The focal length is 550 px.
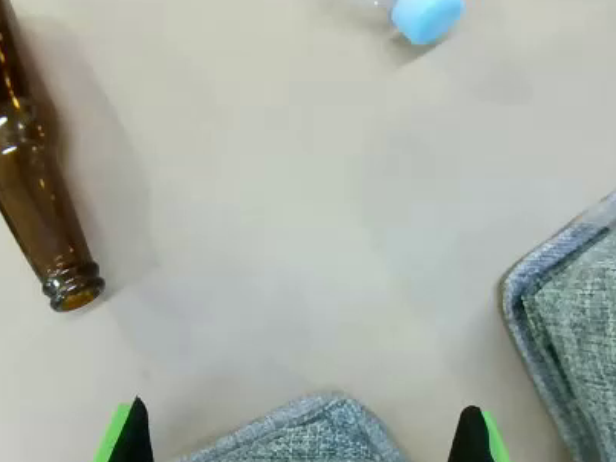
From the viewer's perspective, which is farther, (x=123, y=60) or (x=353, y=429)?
(x=123, y=60)

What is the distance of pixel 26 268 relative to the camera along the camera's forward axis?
217mm

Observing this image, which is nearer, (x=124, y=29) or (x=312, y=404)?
(x=312, y=404)

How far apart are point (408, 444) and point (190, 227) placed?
0.125m

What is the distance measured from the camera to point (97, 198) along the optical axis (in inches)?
9.16

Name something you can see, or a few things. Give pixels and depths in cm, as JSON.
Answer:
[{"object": "brown bottle", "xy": [6, 139], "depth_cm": 20.4}]

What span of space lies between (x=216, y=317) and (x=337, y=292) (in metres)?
0.050

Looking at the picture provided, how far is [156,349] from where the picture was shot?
0.691 ft

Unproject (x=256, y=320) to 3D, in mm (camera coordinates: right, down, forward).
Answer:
(-21, 35, 218)

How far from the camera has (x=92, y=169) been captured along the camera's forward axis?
0.238 m

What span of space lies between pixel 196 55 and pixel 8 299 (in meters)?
0.147

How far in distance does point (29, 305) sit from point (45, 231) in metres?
0.035

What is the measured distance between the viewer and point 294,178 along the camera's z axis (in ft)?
0.796

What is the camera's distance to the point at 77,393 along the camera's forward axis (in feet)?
0.660

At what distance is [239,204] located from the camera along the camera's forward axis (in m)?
0.236

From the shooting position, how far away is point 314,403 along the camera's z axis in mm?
194

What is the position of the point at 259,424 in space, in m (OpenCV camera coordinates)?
(-0.017, 0.069, 0.190)
